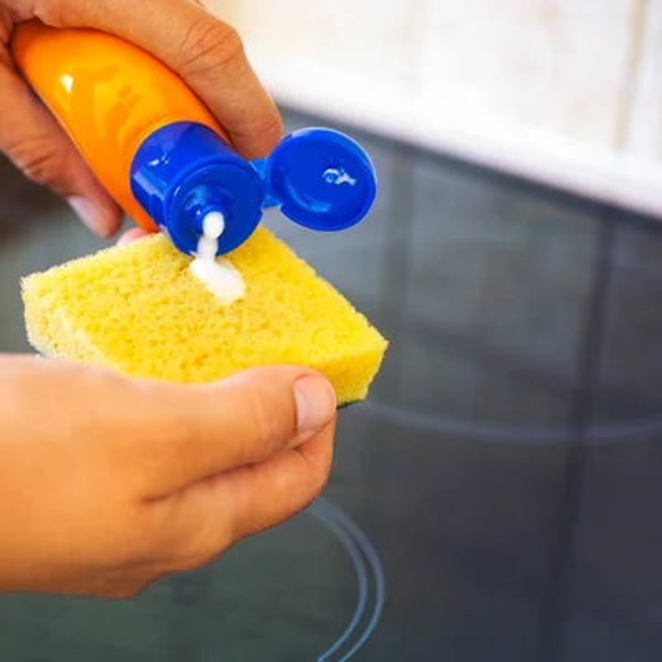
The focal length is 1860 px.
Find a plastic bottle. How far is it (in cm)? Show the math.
Location: (182, 144)
Opposite edges: (17, 65), (351, 224)
Apparent span = sqrt((351 - 17)**2 + (224 - 65)**2) = 370 px
Real span ~ 9.9 cm
Depth = focal length * real span / apparent span = 1860 * 9.9 / 370 = 49.8 cm
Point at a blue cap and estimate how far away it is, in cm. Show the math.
Location: (249, 187)
Opposite edges: (131, 182), (374, 182)
Apparent span = 374 - 131 = 243 px
Real span ~ 6.4 cm
Depth = focal length * real span / apparent span = 1860 * 6.4 / 243 = 49.0 cm
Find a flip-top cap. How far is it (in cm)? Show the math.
Location: (320, 179)
Opposite edges: (260, 159), (374, 199)
Apparent span = sqrt((374 - 260)**2 + (199 - 159)**2) = 121 px
Real span ~ 3.2 cm
Depth = focal length * real span / apparent span = 1860 * 3.2 / 121 = 49.2 cm
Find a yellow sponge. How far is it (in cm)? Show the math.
Location: (194, 323)
Opposite edges: (25, 300), (386, 343)
Apparent span = sqrt((386 - 25)**2 + (343 - 300)**2) = 364 px
Real span ~ 9.6 cm
Depth = focal length * real span / apparent span = 1860 * 9.6 / 364 = 49.1 cm
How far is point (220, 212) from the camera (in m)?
0.485
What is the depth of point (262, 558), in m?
0.540
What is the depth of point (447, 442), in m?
0.583
